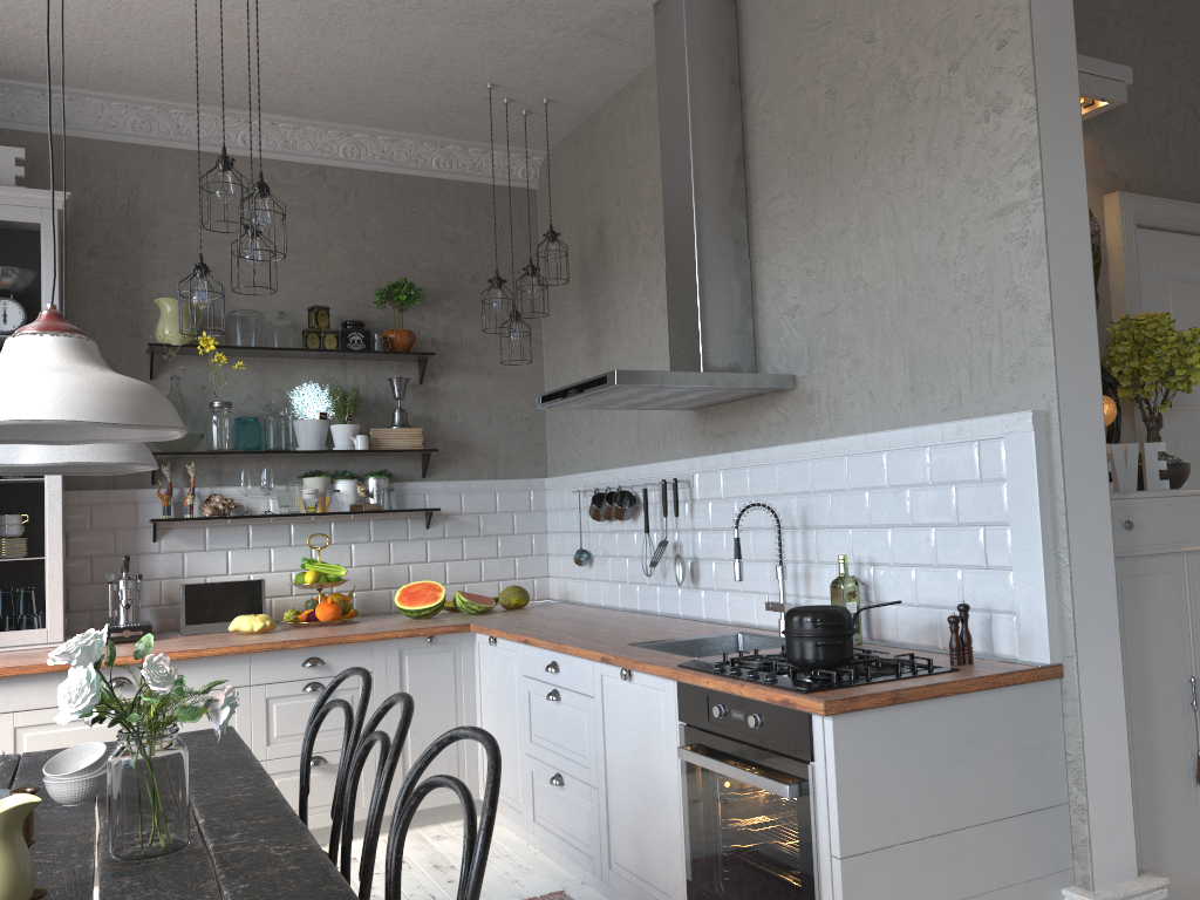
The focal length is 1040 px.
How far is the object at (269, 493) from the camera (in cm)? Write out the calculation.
Edges: (266, 467), (271, 513)
True size ~ 21.8 cm
Size in pixels = sqrt((271 - 266)**2 + (513 - 467)**2) = 46 px
Depth = focal length * true size / size in pixels = 1040 * 21.8 / 46 = 492.9 cm
